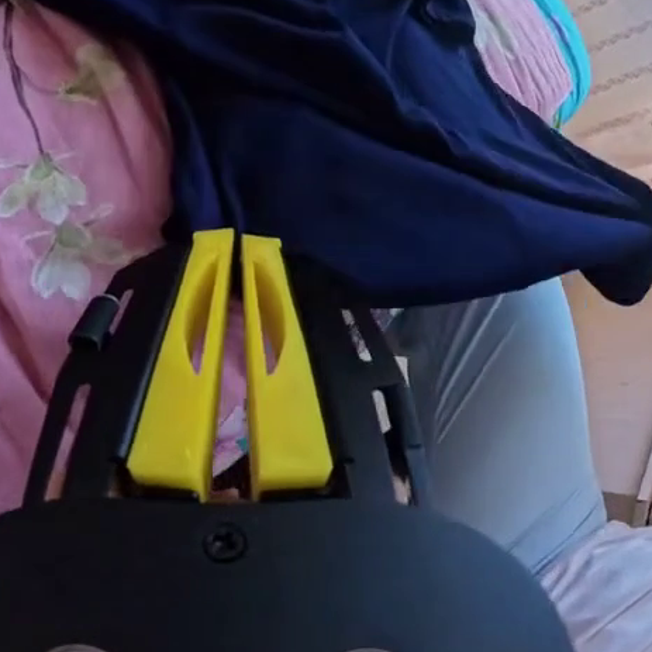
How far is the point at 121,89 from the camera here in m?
0.162

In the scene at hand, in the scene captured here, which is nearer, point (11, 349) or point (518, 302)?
point (11, 349)

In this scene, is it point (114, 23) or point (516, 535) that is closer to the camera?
point (114, 23)

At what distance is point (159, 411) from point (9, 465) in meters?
0.138

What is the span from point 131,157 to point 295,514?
181 millimetres

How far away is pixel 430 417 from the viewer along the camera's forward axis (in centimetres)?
39.0

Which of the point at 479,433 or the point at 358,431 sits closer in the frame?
the point at 358,431

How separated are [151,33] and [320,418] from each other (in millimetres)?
206

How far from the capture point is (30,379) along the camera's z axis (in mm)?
144

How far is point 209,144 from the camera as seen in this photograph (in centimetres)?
18.7

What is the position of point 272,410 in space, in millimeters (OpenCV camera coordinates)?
(-10, 16, 76)

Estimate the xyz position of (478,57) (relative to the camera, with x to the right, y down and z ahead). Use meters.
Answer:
(0.176, -0.267, 0.344)

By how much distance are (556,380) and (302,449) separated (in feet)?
1.236

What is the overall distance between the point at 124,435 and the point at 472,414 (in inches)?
14.09

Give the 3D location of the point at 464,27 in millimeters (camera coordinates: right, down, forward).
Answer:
(156, -283, 315)

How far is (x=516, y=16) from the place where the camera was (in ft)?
1.583

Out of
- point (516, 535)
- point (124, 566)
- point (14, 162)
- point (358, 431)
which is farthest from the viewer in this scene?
point (516, 535)

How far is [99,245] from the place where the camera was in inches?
6.35

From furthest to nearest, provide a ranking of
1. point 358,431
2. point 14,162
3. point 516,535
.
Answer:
point 516,535, point 14,162, point 358,431

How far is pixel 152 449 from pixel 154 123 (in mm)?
176

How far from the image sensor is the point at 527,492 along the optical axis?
339mm

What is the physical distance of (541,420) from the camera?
355 millimetres

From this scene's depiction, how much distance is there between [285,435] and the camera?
0.073m
